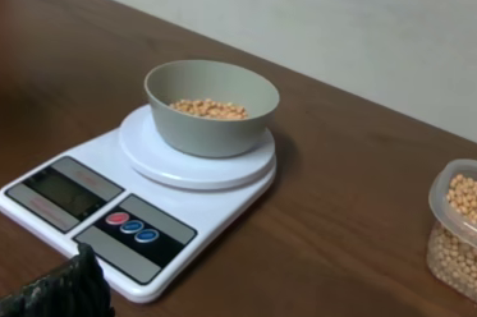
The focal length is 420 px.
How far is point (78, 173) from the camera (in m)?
0.338
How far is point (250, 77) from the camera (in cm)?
42.2
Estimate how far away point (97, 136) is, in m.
0.422
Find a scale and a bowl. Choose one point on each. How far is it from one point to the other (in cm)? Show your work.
Scale: at (140, 200), depth ≈ 32.4 cm
Bowl: at (187, 79), depth ≈ 41.7 cm
Gap in the image plane ≈ 10.7 cm
Depth gap = 41.7 - 32.4 = 9.3 cm
Total distance = √(gap in the image plane² + depth gap²) = √(10.7² + 9.3²) = 14.2 cm
